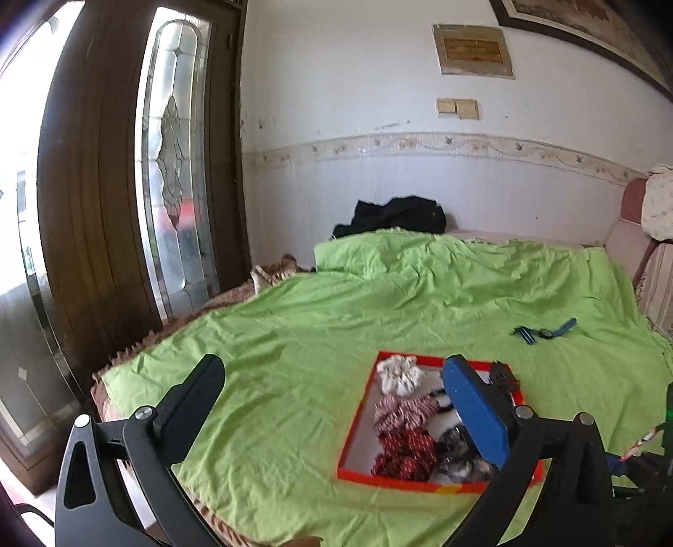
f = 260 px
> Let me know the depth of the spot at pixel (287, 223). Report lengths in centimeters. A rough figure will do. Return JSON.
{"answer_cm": 127}
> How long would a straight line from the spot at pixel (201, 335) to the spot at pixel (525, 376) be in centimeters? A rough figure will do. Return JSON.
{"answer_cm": 70}
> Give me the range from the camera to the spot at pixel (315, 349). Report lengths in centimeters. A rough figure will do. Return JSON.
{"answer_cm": 51}
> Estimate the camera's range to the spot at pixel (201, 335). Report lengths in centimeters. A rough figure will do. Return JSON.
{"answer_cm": 53}
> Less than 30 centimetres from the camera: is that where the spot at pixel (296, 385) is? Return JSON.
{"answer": false}
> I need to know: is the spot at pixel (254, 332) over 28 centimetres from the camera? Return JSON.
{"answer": true}
